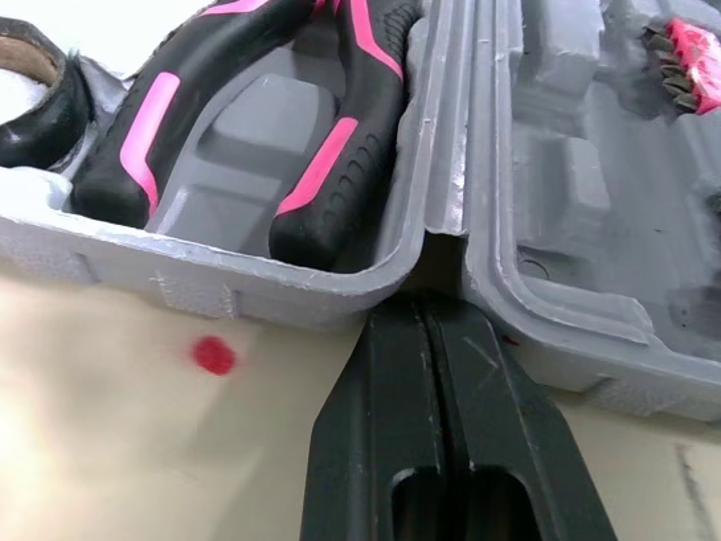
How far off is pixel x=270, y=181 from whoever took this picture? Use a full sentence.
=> The distance from the camera to pixel x=270, y=181 comes out to 4.3 inches.
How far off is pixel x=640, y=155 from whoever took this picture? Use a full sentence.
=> The distance from the camera to pixel x=640, y=155 comes out to 5.5 inches.
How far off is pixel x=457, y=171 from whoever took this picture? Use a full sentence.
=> The distance from the camera to pixel x=457, y=171 comes out to 3.8 inches.
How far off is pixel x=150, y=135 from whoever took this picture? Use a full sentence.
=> The distance from the camera to pixel x=150, y=135 comes out to 3.6 inches.
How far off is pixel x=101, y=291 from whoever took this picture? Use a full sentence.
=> The distance from the camera to pixel x=101, y=291 comes out to 3.9 inches.
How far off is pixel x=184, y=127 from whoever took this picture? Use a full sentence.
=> The distance from the camera to pixel x=184, y=127 comes out to 4.1 inches.
